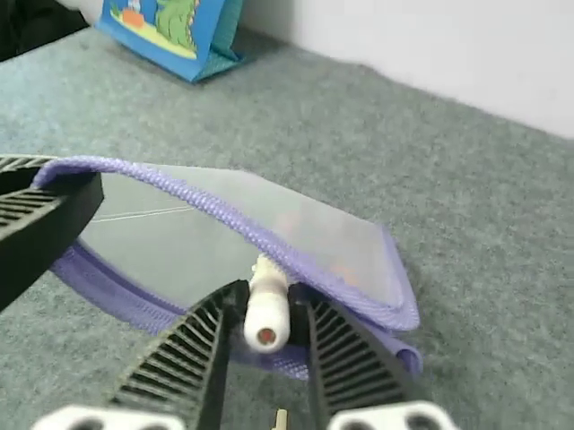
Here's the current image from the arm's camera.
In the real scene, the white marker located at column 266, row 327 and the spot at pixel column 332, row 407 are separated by 3.4 centimeters, point to point.
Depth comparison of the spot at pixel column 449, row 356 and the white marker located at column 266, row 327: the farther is the spot at pixel column 449, row 356.
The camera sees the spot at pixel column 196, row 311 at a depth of 11.1 centimeters.
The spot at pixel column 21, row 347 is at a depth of 26.0 centimeters.
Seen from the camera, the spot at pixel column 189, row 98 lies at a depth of 45.0 centimeters.
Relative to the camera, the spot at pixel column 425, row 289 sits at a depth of 28.0 centimeters.
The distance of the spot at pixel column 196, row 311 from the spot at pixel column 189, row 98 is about 38.4 centimeters.
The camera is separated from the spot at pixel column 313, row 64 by 49.3 centimeters.
